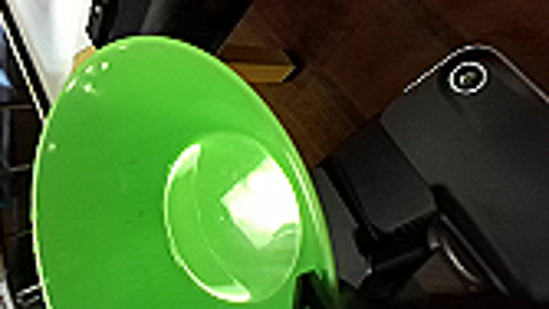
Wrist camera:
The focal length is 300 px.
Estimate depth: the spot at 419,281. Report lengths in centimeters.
Around 46 centimeters.

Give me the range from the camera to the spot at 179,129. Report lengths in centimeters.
It's about 18 centimeters away.

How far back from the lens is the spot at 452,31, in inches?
It's about 30 inches away.

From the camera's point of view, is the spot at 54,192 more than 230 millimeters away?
No.

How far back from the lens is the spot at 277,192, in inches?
It's roughly 7 inches from the lens.

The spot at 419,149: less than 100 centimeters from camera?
Yes.

